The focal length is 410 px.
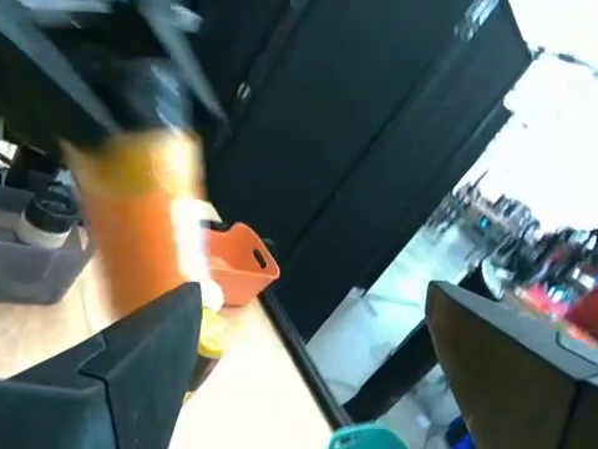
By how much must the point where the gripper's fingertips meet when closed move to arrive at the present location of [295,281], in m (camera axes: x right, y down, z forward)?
(-0.021, 0.243, 1.763)

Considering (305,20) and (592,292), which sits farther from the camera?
(592,292)

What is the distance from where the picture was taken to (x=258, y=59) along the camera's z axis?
1.25 meters

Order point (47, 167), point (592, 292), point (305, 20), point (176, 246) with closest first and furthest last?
point (176, 246) → point (47, 167) → point (305, 20) → point (592, 292)

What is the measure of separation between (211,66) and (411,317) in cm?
297.9

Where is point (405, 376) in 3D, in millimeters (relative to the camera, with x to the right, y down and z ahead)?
(413, 591, 1594)

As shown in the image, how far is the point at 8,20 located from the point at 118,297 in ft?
0.32

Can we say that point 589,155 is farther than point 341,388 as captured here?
Yes

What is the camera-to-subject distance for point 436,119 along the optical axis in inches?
65.26

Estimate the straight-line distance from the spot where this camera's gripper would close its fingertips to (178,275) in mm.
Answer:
61

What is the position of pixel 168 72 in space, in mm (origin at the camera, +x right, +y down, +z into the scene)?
(-50, -58, 150)

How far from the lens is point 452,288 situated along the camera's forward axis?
0.10 meters

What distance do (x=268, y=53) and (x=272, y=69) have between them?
0.05 meters

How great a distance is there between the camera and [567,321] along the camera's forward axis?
2698 millimetres

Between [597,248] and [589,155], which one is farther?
[589,155]

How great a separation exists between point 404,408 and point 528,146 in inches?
100.98

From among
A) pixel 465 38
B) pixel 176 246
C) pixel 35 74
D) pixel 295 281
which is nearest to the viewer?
pixel 35 74

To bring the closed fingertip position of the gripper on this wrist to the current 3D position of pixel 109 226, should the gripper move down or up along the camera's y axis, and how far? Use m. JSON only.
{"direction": "up", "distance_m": 0.018}

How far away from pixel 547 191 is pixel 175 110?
3.94 meters

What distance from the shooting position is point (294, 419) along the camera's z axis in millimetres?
516

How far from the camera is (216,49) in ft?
4.09

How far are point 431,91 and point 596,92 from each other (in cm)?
245.7

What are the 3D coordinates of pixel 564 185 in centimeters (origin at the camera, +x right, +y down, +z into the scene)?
(212.8, -31.5, 335.4)

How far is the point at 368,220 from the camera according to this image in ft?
6.09

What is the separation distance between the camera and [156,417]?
7.4cm

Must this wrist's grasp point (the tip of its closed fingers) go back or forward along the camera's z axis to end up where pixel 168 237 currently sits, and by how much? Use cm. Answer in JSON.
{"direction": "forward", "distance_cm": 3.8}

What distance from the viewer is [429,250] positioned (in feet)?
17.21
